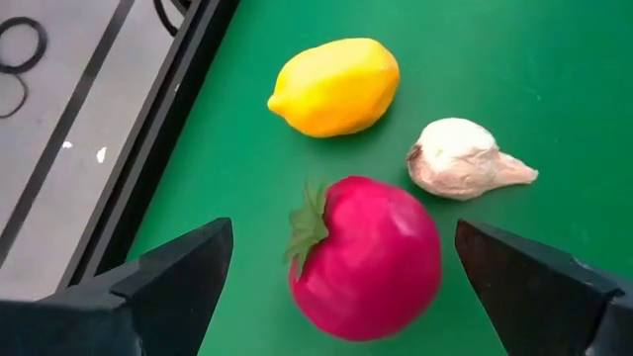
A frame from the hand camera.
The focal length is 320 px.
Would a line sliding down from the top of the photo reach the garlic bulb before the lemon?
No.
Which side of the lemon is the inner side, facing the garlic bulb, in the image, right or left?
Right.
Which direction word would guide someone correctly about where the garlic bulb is relative to the lemon, left or right?
Right.
Were the photo printed and hung upside down on a wall, which of the lemon or the garlic bulb would be seen nearer the ceiling?
The garlic bulb.
